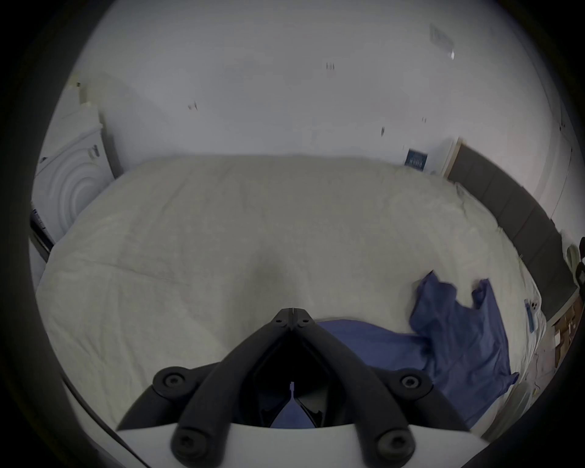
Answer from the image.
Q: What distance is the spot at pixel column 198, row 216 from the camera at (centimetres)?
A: The camera is 37.8 centimetres from the spot at pixel column 198, row 216.
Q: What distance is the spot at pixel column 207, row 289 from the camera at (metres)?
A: Roughly 0.250 metres.
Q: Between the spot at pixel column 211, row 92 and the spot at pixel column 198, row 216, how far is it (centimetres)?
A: Estimated: 66.6 centimetres.
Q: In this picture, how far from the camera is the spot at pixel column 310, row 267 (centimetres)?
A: Estimated at 30.2 centimetres.
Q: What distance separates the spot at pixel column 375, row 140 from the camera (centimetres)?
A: About 78.6 centimetres.
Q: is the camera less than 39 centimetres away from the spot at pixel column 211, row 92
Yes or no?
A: No
